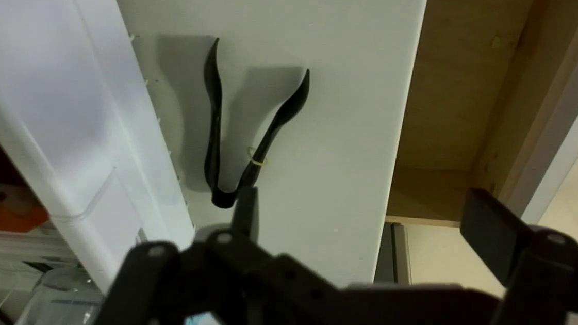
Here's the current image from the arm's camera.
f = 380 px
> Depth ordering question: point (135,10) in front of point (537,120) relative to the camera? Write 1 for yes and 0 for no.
1
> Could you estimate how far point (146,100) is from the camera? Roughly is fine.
approximately 25 cm
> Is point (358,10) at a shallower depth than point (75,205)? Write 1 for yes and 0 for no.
0
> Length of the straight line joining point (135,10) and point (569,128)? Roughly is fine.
approximately 36 cm
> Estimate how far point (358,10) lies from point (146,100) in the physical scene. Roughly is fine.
approximately 15 cm
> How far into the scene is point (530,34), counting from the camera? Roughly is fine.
approximately 37 cm
